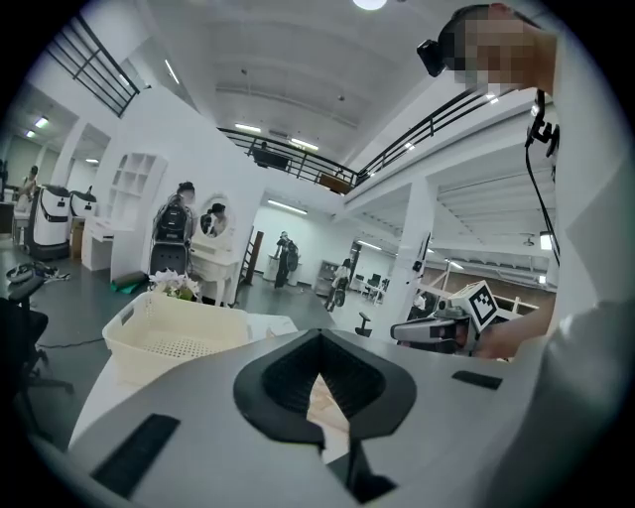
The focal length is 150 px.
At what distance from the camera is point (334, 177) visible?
379.1cm

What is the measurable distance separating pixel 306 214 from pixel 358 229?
184.1 cm

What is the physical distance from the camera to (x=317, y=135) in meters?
5.073

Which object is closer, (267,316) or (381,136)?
(267,316)

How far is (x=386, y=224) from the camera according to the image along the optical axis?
4.120 metres

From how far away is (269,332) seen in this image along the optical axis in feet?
2.062

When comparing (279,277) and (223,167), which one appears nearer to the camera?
(223,167)

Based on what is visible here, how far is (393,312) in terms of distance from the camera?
4.809 feet

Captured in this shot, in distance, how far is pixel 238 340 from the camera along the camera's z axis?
456 mm

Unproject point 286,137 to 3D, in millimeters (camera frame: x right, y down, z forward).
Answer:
(-1266, -4964, 5225)

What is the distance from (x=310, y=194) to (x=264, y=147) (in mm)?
2069

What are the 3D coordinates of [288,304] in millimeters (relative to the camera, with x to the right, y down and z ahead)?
(-588, 992, 2995)

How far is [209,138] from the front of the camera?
1648mm

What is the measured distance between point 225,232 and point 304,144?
5.593 m

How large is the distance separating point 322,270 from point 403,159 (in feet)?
12.114

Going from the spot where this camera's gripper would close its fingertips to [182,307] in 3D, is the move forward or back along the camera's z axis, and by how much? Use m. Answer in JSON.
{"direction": "forward", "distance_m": 0.271}

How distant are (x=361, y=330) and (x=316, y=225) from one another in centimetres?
341.3

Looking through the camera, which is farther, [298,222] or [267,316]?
[298,222]

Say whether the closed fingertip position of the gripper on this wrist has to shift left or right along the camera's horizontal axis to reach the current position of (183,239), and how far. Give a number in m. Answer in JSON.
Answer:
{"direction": "left", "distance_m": 1.200}

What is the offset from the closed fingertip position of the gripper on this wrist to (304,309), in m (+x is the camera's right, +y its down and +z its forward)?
(-0.267, 1.039, 2.884)

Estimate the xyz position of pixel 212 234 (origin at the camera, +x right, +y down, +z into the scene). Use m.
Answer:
(-1.431, -0.300, 1.820)

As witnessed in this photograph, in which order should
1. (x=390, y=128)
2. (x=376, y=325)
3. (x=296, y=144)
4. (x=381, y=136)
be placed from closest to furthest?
(x=376, y=325), (x=390, y=128), (x=381, y=136), (x=296, y=144)

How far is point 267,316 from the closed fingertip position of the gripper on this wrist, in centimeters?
77.2

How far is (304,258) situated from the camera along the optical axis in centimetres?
461.8

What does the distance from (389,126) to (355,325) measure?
198.19 inches

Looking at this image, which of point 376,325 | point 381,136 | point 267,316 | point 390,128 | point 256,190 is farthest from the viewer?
point 381,136

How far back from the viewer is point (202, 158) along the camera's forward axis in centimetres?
165.8
